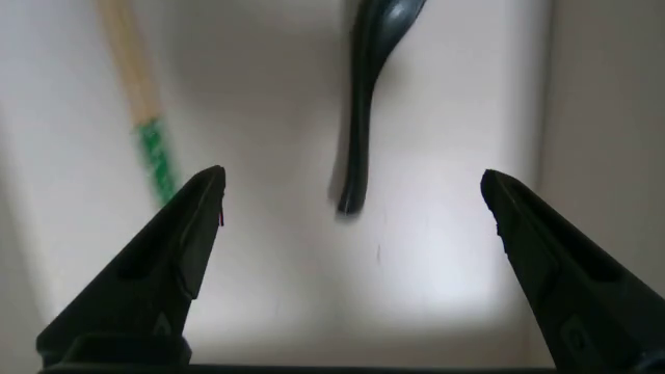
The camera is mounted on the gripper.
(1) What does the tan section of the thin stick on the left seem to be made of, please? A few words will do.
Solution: Wood or bamboo
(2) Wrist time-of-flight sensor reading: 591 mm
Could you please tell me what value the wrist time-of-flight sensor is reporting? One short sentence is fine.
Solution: The wrist time-of-flight sensor is reporting 591 mm.
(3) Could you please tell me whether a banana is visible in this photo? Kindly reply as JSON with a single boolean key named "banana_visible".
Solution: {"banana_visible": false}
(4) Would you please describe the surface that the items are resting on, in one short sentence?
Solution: The items are resting on a smooth, pale, slightly shiny surface.
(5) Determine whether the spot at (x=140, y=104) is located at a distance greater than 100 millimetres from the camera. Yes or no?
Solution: yes
